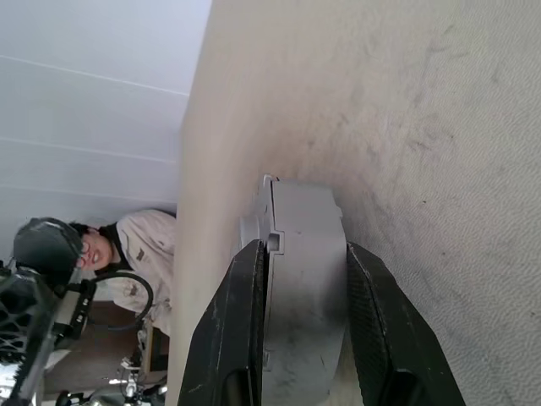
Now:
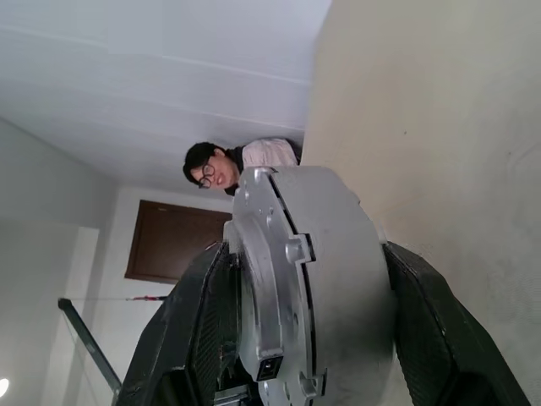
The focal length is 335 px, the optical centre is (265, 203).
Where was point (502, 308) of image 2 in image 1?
hidden
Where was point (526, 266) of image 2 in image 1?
hidden
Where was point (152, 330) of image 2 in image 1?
on the gripper
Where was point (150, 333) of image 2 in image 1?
on the gripper
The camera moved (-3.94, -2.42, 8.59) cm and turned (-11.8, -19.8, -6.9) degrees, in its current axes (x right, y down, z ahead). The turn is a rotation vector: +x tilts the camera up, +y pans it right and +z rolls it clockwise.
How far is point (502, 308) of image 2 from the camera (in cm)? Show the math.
In image 1: hidden, so can't triangulate
Estimated depth ≈ 15.5 cm
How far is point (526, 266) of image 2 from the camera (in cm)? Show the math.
In image 1: hidden, so can't triangulate
Estimated depth ≈ 14.7 cm
